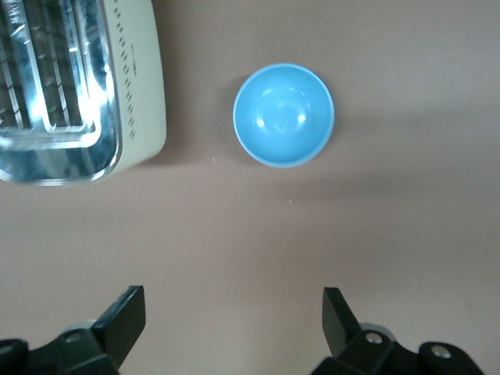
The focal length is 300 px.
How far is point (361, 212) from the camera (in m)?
0.494
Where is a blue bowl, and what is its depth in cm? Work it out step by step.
Pixel: (283, 112)
Edges: (260, 69), (306, 161)
Size in the image = √((306 − 260)² + (161 − 69)²) = 103 px
True size ≈ 13.9 cm
Depth = focal length × true size / size in the image = 300 × 13.9 / 103 = 40.5 cm
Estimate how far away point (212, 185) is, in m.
0.491
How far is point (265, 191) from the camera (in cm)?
49.1
